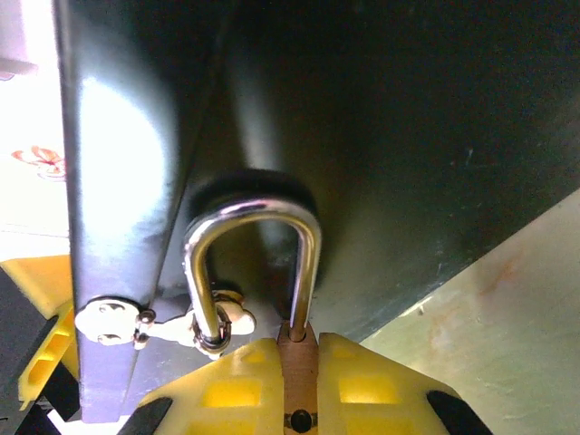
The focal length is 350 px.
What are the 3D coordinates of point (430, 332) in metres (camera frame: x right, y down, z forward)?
(0.038, 0.031, 0.096)

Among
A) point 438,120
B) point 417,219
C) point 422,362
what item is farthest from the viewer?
point 422,362

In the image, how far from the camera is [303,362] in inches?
3.26

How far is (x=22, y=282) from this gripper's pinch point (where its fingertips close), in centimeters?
12.9

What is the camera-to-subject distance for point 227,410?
0.060 meters

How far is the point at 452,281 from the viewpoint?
0.300 feet

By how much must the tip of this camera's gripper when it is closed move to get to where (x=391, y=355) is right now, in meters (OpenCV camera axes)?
(0.029, 0.006, 0.015)

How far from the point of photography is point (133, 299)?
79 millimetres

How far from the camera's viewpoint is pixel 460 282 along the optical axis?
8.9cm

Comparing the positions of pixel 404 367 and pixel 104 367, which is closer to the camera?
pixel 404 367

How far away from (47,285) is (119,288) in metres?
0.103

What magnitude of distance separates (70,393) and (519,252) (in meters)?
0.228

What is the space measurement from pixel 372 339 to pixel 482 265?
4.8 centimetres

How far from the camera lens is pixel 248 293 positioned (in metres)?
0.082

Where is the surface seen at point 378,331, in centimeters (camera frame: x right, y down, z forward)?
(2.8, 3.7, 11.5)

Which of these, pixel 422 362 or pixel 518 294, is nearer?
pixel 518 294

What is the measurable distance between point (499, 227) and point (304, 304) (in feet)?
0.148

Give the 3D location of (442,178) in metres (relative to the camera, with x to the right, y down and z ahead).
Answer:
(0.026, -0.007, 0.060)

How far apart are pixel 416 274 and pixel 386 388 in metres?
0.029

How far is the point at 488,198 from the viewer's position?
66mm

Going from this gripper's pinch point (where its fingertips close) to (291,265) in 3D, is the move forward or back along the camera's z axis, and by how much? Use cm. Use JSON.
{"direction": "back", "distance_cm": 1.7}

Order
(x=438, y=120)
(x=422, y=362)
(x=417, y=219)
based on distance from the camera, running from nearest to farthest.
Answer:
1. (x=438, y=120)
2. (x=417, y=219)
3. (x=422, y=362)

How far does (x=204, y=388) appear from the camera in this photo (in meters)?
0.070

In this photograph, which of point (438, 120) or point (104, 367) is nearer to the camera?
point (438, 120)

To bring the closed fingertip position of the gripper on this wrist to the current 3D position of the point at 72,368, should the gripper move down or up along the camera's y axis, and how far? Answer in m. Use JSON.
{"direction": "down", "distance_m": 0.049}

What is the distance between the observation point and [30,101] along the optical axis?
1.770ft

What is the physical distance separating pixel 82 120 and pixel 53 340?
0.465ft
